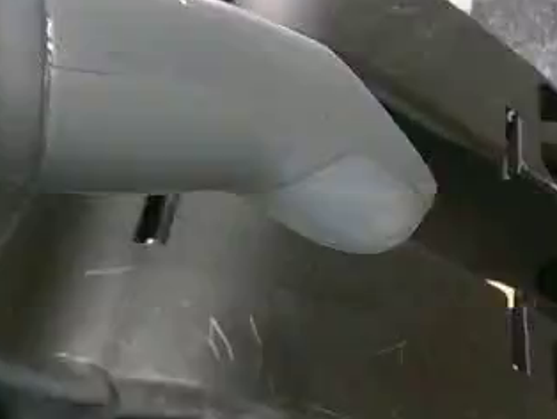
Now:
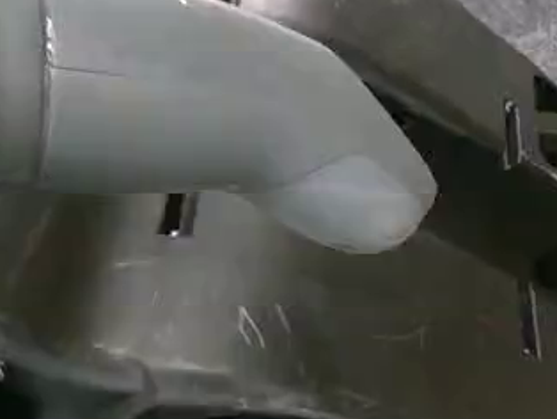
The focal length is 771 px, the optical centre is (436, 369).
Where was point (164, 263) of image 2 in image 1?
[136, 272]
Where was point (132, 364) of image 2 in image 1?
[97, 374]
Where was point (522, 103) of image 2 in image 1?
[525, 112]
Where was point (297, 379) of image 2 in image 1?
[266, 393]
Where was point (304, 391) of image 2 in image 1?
[273, 405]
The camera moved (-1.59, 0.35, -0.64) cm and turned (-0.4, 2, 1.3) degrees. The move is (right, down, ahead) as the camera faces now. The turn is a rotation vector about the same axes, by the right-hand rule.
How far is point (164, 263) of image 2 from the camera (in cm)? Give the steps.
Match in image 1: (136, 272)
Lens distortion: small
Corrected for the turn = (136, 272) rotated by (0.4, -2, -1.3) degrees = (102, 272)
Shift in x = 102 - 164 = -62 px
Pixels from centre = 102 - 436 = -334 px
Depth = (focal length × move right - pixels from centre × move ahead) / shift = (771 × (-1.59) - (-334) × (-0.64)) / (-62) = (-1225.89 - 213.76) / (-62) = -1439.65 / (-62) = 23.2 cm
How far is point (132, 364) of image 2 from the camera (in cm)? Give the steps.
Match in image 1: (97, 374)
Lens distortion: small
Corrected for the turn = (97, 374) rotated by (0.4, -2, -1.3) degrees = (65, 377)
Shift in x = 65 - 132 = -67 px
Pixels from centre = 65 - 436 = -371 px
Depth = (focal length × move right - pixels from centre × move ahead) / shift = (771 × (-1.59) - (-371) × (-0.64)) / (-67) = (-1225.89 - 237.44) / (-67) = -1463.33 / (-67) = 21.8 cm
